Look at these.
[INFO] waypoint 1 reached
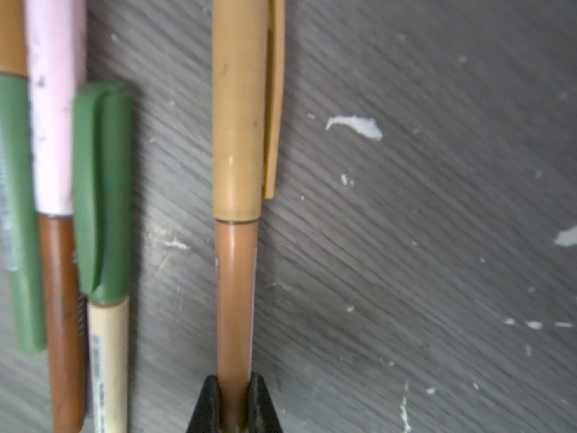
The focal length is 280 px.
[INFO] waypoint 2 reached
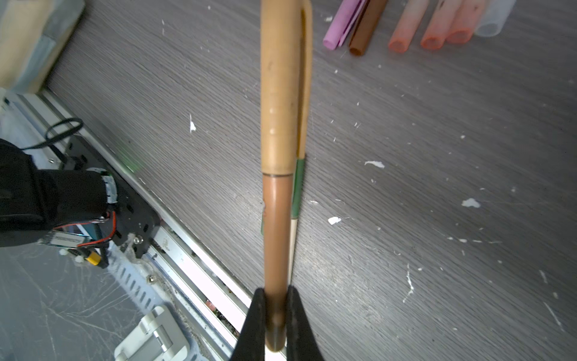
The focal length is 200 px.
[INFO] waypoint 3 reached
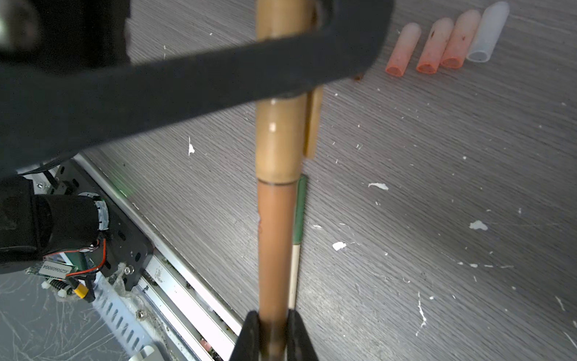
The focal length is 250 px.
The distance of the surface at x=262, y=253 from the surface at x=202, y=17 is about 309 mm.
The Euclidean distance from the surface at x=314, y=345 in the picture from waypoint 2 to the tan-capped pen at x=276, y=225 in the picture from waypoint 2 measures 37 mm.
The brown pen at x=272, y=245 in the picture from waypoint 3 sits 77 mm from the camera.
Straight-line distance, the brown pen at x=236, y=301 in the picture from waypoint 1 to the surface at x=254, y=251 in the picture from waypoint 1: 14 mm.
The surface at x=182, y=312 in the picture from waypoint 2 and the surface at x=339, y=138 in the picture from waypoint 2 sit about 260 mm from each other.
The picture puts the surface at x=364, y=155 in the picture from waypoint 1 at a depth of 88 mm.
